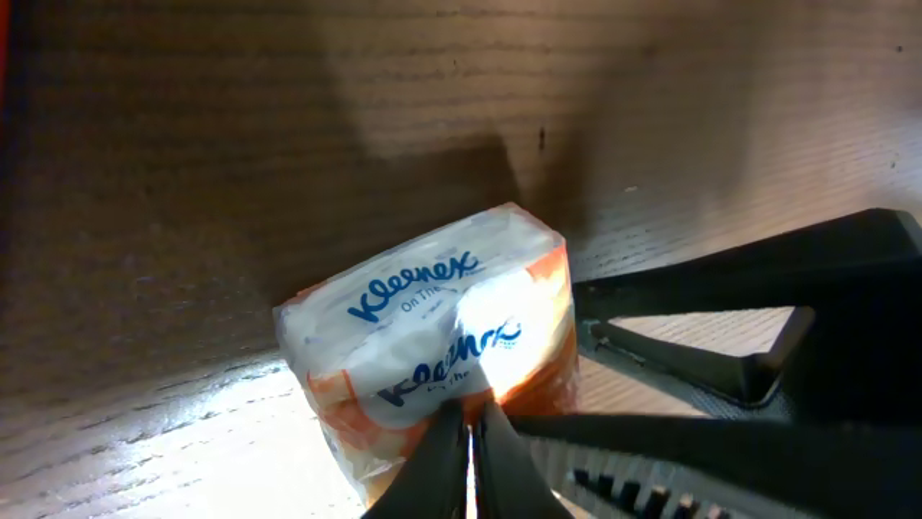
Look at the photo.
### In the image from the wrist camera, what shift lines the gripper up on the wipes pack at pixel (437, 325)? Report lengths in millimetres. No need to be exact. Format: JSON Use signs: + is right and down.
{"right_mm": -4, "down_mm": -27}

### Let me know the depth of the wipes pack at pixel (437, 325). Report lengths in millimetres. No need to be exact. Format: JSON
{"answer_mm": 79}

